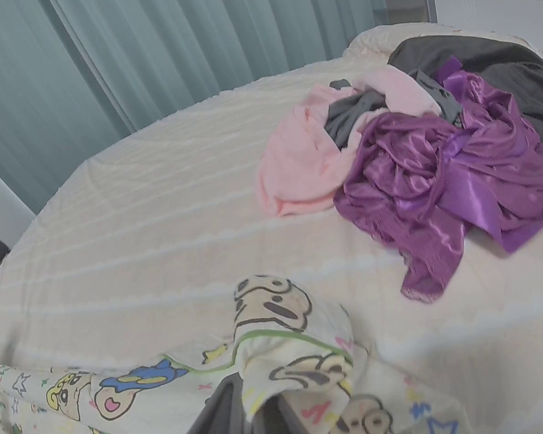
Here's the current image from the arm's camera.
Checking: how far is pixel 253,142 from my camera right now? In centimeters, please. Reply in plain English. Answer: The camera is separated from pixel 253,142 by 45.0 cm.
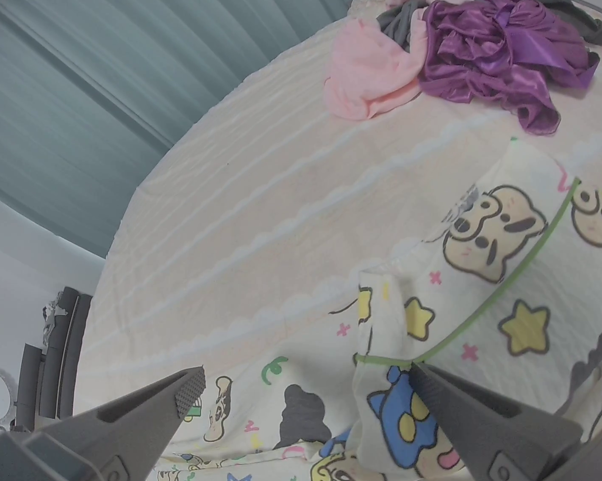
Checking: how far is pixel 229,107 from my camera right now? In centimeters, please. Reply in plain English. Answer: The camera is separated from pixel 229,107 by 68.3 cm.
